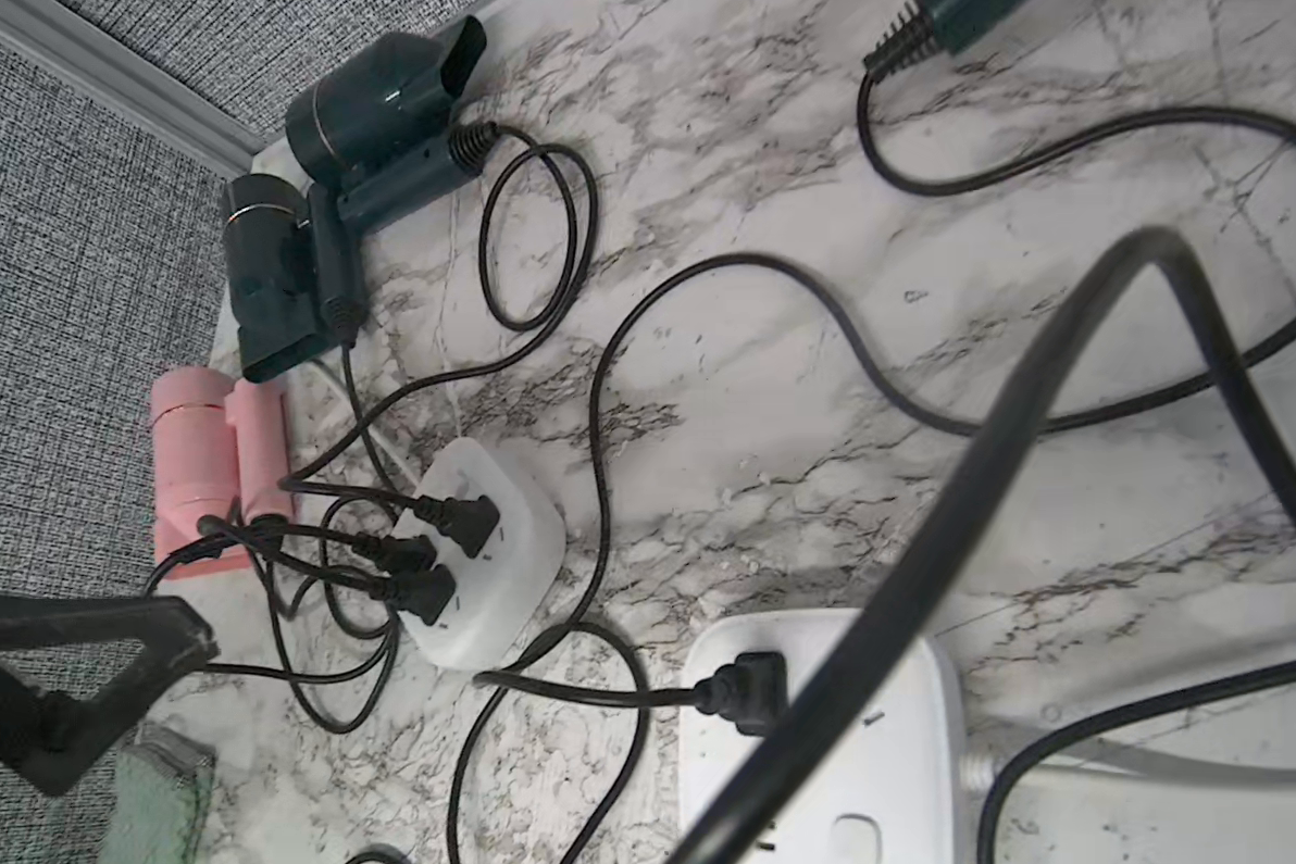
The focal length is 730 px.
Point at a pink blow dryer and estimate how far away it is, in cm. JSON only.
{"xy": [216, 422], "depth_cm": 56.6}
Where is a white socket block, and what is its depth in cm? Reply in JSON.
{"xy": [499, 585], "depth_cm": 36.0}
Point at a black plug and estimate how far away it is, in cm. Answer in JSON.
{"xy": [746, 689], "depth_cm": 24.1}
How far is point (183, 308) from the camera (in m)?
0.754
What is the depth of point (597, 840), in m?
0.332
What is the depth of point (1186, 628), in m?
0.222
